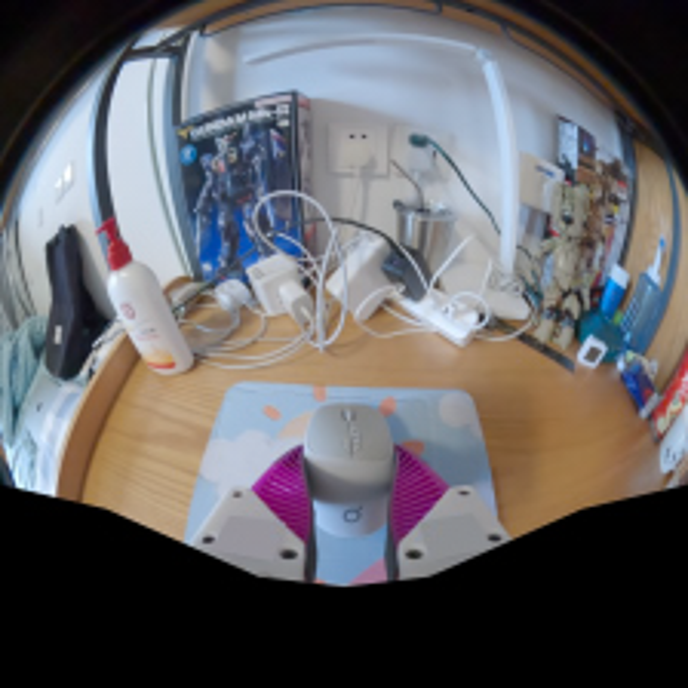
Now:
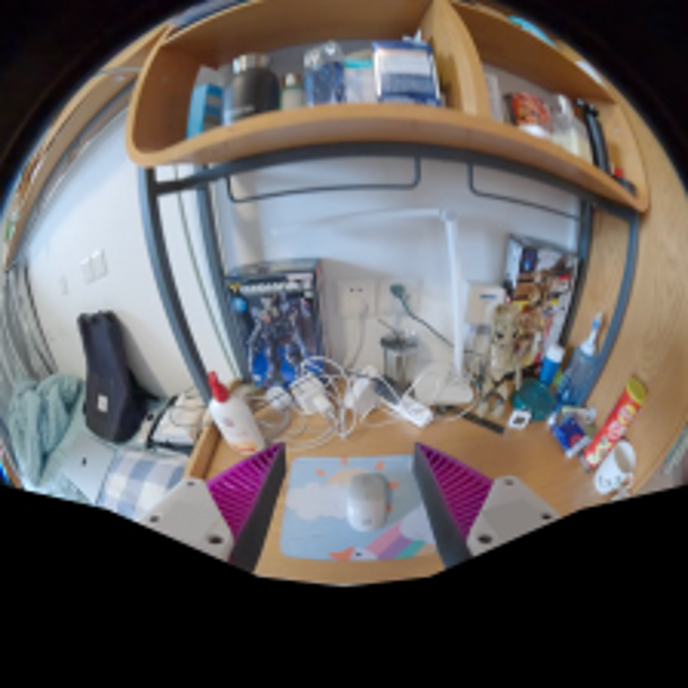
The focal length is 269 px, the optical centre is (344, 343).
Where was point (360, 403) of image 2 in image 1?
[356, 289]
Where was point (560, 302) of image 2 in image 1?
[620, 212]
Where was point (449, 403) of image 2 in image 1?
[498, 315]
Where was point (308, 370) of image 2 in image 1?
[278, 246]
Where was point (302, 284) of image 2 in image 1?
[276, 110]
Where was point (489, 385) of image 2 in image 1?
[555, 294]
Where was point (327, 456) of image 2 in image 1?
[289, 381]
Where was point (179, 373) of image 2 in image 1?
hidden
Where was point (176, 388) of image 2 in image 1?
hidden
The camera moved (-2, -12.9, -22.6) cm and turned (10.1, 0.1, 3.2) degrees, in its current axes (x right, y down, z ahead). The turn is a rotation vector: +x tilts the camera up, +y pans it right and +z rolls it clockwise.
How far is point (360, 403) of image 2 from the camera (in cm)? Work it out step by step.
In image 1: (356, 289)
Lens distortion: small
With the camera's turn undone = (356, 289) rotated by (-10.1, -0.1, -3.2) degrees = (354, 337)
Disparity in y = 337 - 403 = -66 px
Pixels from centre = 337 - 343 = -6 px
Depth = (focal length * move down - pixels from centre * move ahead) / disparity = (269 * (-12.9) - (-6) * (-22.6)) / (-66) = (-3470.1 - 135.6) / (-66) = -3605.7 / (-66) = 54.6 cm
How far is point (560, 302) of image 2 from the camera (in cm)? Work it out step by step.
In image 1: (620, 212)
Lens distortion: too large to triangulate
Estimated depth: about 47.7 cm
